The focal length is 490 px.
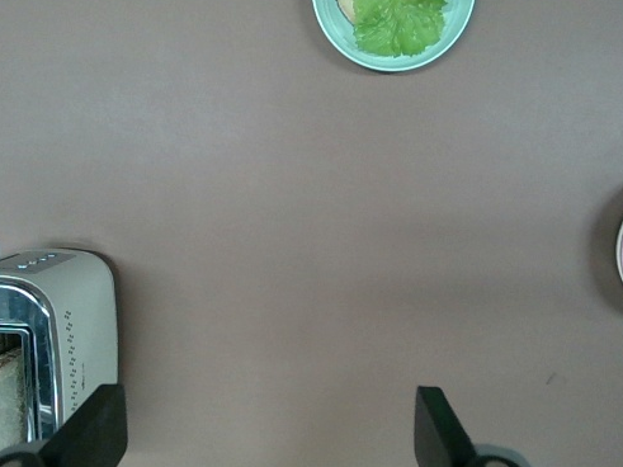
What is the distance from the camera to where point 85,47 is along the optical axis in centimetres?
61.3

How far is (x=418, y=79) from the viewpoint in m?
0.624

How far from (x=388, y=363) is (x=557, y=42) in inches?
18.47

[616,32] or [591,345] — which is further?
[591,345]

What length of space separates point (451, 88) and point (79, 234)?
20.56 inches

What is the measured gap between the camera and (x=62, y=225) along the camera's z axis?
64.6 cm

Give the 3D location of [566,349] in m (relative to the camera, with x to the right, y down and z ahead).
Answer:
(0.349, 0.159, 0.678)

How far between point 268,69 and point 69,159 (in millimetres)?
285

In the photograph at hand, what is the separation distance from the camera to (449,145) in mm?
636

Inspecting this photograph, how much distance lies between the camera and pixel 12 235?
2.122 ft

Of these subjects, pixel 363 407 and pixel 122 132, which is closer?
pixel 122 132

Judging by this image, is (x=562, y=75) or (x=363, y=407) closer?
(x=562, y=75)

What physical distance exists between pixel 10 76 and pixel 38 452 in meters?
0.648

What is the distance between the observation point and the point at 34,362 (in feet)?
1.624

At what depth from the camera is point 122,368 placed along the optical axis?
2.219ft

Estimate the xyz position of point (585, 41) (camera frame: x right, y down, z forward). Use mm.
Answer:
(344, -242, 619)

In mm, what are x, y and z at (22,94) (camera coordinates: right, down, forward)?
(-373, -179, 620)

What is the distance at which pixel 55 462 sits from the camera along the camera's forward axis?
113 millimetres

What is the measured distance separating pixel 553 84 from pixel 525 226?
7.24 inches

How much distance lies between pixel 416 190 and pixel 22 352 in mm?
493

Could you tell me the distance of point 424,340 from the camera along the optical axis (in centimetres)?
67.4
